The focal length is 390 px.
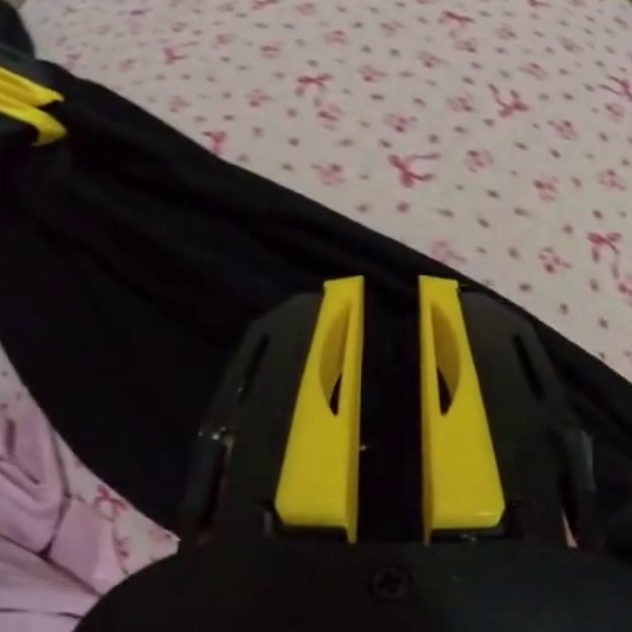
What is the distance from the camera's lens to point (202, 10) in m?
0.371

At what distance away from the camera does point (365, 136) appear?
31.1 centimetres

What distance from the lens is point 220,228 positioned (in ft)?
1.010

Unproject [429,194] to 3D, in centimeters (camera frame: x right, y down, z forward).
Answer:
(9.0, -9.7, 29.5)

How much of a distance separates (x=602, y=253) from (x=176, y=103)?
0.424m

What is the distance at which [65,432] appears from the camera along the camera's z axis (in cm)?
32.4

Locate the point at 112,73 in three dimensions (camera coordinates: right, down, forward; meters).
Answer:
(-0.250, -0.273, 0.379)

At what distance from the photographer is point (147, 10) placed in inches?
15.38

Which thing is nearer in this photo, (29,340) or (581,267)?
(581,267)

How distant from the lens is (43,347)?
333 mm

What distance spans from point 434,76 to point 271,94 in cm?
15.5

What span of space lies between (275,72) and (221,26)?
11.0 centimetres

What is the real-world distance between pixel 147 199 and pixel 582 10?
51.6 cm

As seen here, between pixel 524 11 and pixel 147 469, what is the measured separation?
582 mm

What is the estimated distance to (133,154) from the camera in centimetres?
32.8

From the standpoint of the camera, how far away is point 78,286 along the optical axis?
0.337m

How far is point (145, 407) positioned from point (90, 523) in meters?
0.144

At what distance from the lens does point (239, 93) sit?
0.340m

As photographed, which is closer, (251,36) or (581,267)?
(581,267)

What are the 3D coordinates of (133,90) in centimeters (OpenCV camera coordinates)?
(-20.9, -23.8, 36.7)

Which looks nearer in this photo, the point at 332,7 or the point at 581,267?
the point at 581,267
